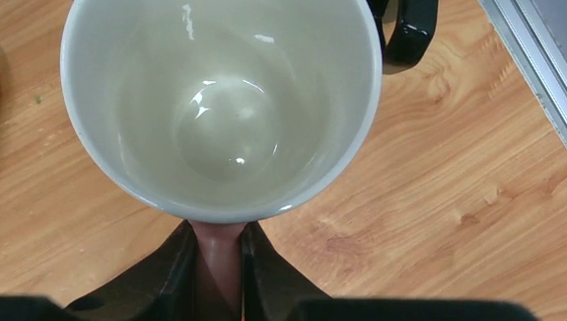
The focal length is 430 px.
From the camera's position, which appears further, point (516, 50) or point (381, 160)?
point (516, 50)

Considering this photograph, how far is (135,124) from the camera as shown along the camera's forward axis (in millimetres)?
130

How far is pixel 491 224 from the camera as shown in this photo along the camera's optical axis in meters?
0.275

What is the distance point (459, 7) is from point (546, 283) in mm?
181

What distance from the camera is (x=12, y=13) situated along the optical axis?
0.242m

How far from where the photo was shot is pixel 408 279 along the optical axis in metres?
0.265

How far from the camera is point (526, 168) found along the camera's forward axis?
11.07 inches

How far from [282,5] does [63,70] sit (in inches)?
2.59

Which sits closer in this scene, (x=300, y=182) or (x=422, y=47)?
(x=300, y=182)

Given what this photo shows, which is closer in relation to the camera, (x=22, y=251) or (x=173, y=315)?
(x=173, y=315)

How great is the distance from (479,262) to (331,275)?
0.304ft

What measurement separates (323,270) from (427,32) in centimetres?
14.8

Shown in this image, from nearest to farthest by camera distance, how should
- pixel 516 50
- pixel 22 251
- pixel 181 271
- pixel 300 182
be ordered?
pixel 181 271, pixel 300 182, pixel 22 251, pixel 516 50

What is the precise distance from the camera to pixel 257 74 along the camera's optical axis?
0.148m

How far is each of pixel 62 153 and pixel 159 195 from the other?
0.169 metres

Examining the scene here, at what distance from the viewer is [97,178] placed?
0.242m

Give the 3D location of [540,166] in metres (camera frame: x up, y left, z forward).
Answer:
(-0.004, -0.160, 0.283)

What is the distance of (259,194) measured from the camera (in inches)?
5.13

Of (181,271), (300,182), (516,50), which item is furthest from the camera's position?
(516,50)

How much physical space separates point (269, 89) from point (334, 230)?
13.5 cm

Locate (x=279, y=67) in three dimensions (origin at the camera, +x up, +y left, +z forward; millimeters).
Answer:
(31, 2, 144)

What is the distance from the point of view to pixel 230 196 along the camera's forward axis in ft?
0.440

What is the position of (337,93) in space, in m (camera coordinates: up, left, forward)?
(0.019, -0.015, 0.125)
